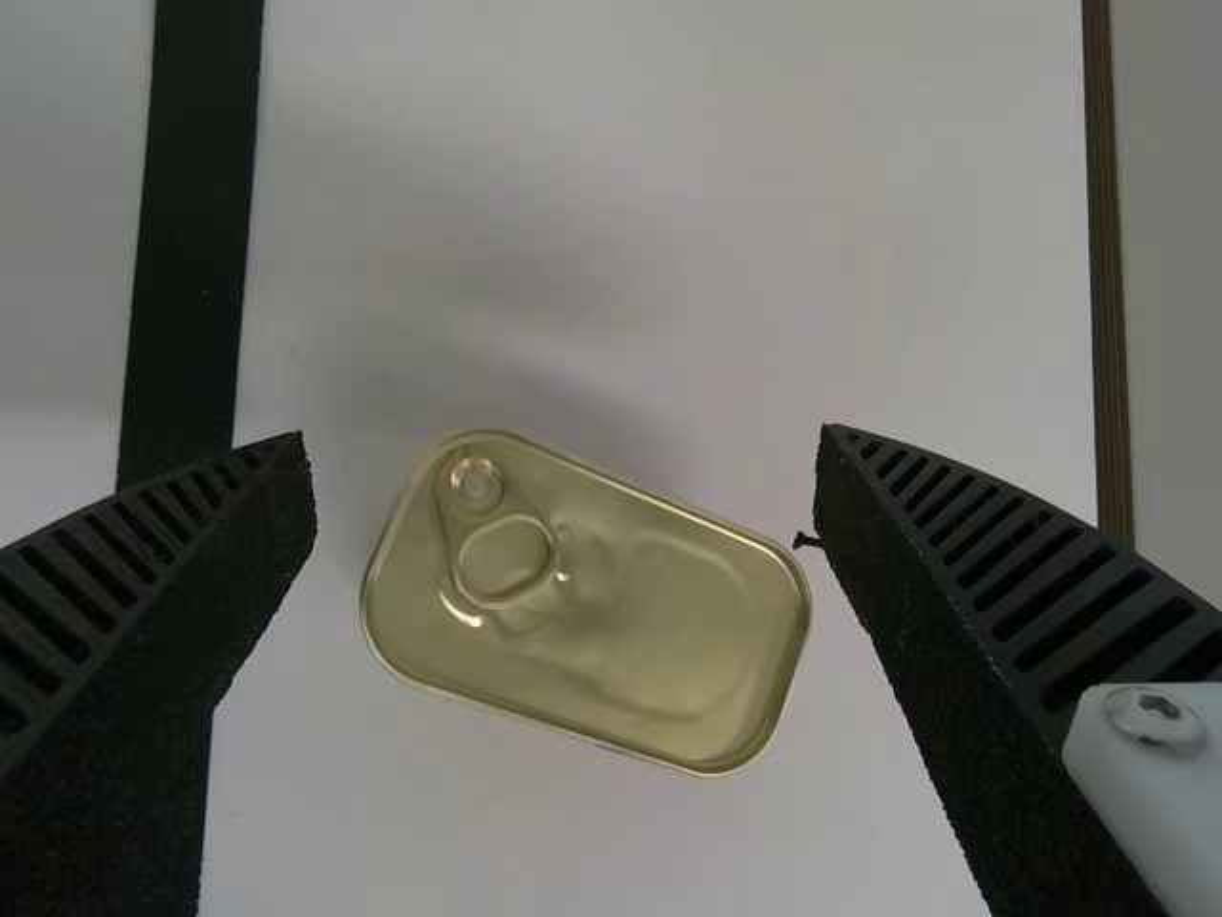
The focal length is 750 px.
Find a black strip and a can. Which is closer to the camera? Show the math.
Black strip: at (184, 333), depth ≈ 18.1 cm
Can: at (541, 591), depth ≈ 20.3 cm
Depths: 18.1 < 20.3
Answer: black strip
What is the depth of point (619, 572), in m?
0.211
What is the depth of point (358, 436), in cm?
19.2
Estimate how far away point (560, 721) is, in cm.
20.2
